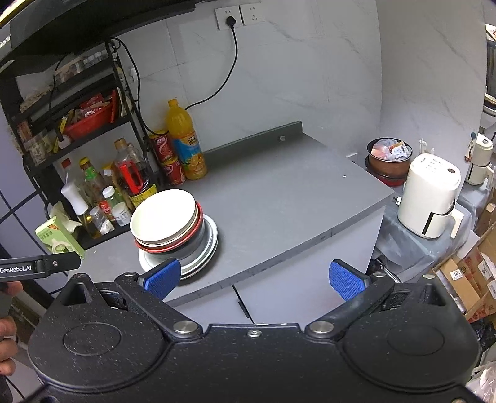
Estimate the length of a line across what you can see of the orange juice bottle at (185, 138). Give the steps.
True span: about 7.7 cm
Opposite edges: (172, 143), (196, 135)
Apparent span = sqrt((196 - 172)^2 + (143 - 135)^2) = 25 px
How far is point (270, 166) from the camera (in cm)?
73.7
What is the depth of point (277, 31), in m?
0.64
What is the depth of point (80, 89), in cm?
48.9
